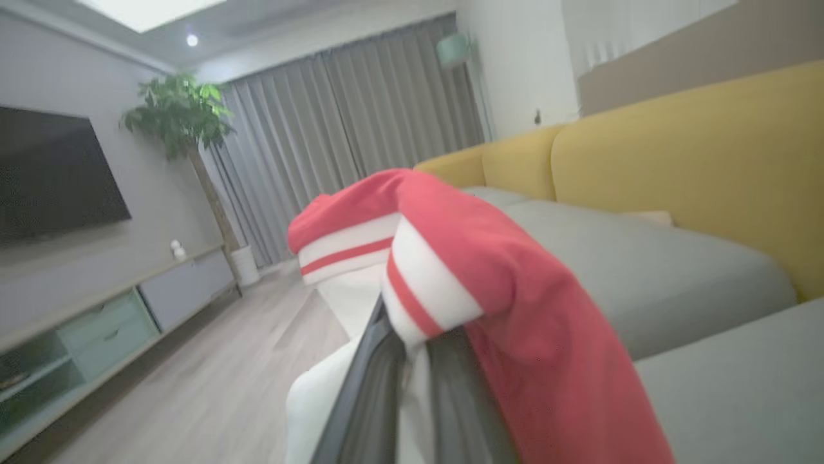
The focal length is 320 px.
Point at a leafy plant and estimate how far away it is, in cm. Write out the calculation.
Location: (181, 115)
Edge pixels: (127, 127), (222, 103)
Apparent span = √((222 − 127)² + (127 − 103)²) = 98 px
Real span ≈ 80.5 cm
Depth = focal length × real span / apparent span = 320 × 80.5 / 98 = 262.9 cm
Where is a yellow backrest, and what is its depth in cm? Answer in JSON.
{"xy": [705, 153], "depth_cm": 74.6}
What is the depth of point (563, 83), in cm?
177.8
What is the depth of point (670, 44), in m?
1.081
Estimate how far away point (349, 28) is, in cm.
320.8
